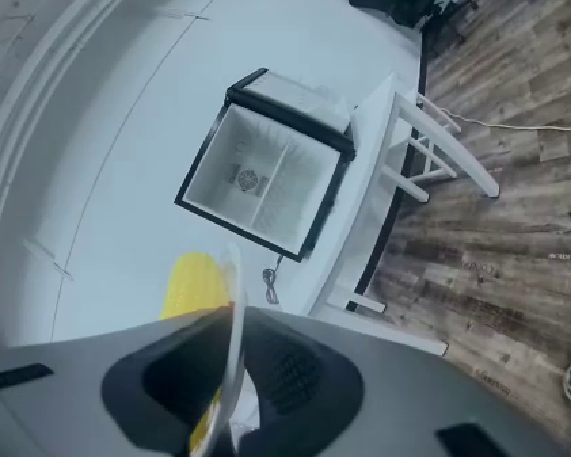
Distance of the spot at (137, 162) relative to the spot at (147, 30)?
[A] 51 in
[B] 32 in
A
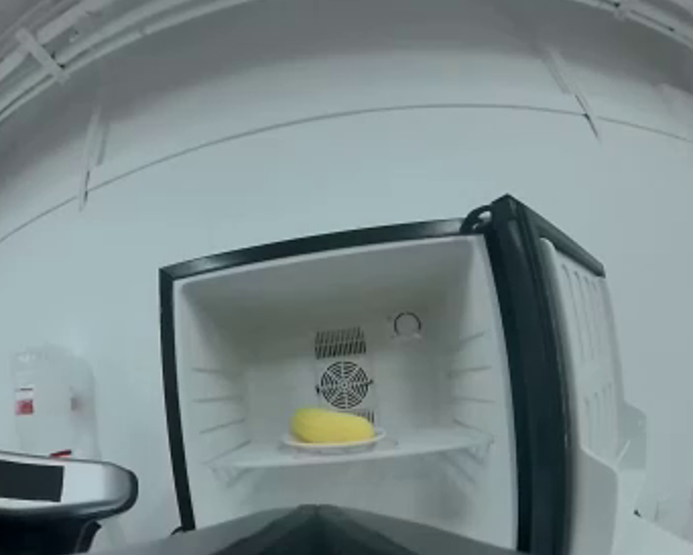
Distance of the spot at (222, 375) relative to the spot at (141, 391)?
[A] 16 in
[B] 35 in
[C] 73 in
B
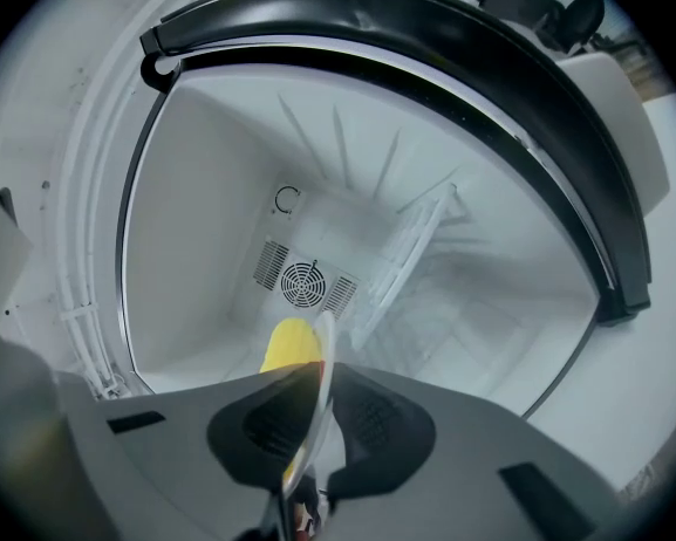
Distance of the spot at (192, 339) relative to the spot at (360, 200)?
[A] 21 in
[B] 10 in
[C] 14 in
C
